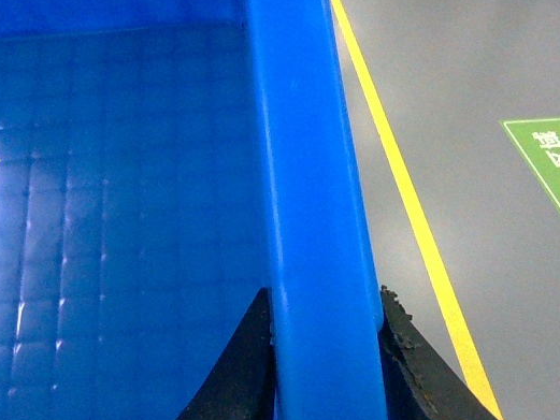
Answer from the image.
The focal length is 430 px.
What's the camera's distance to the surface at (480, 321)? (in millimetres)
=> The depth is 1203 mm.
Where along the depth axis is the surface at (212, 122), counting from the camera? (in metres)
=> Roughly 0.253 m from the viewpoint.
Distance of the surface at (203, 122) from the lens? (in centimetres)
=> 25.3 cm from the camera.
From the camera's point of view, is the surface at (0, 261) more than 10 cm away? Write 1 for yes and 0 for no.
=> 1
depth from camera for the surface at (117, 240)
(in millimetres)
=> The depth is 234 mm.
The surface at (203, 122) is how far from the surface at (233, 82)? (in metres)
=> 0.032 m
